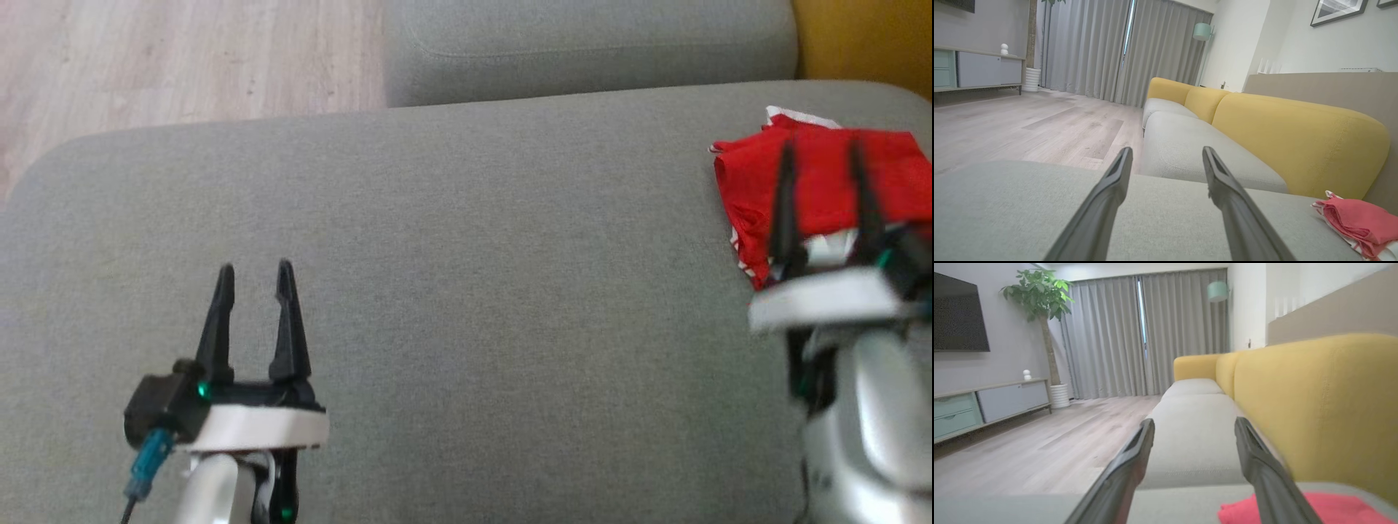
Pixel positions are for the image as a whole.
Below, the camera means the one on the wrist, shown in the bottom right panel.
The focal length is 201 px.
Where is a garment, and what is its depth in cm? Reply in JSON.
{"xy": [1338, 515], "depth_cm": 23.7}
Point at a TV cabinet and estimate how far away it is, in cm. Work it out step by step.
Location: (984, 407)
Edge pixels: (985, 386), (991, 424)
Span in the image = sqrt((991 - 985)^2 + (424 - 386)^2) = 38 px
Real span: about 36.9 cm
Depth = focal length * real span / span in the image = 201 * 36.9 / 38 = 195.2 cm
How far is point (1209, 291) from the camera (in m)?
2.861
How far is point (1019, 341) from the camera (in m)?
2.609
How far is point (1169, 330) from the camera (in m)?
3.480
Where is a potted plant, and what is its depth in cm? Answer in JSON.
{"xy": [1042, 298], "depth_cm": 259.0}
